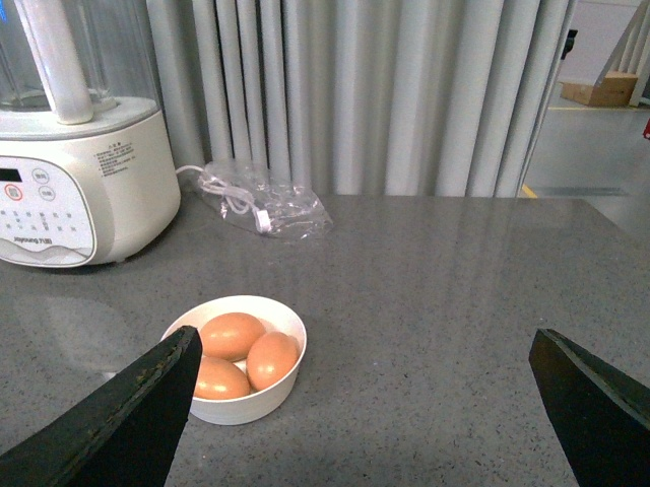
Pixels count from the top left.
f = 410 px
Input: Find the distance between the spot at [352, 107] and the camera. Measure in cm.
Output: About 65.5 cm
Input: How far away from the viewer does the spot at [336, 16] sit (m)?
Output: About 0.598 m
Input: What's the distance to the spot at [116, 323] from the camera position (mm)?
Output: About 427 mm
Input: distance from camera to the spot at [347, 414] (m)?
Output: About 0.328 m
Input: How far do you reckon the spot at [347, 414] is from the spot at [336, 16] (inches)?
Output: About 21.7 in
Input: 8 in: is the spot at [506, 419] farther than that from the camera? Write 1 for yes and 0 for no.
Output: 1
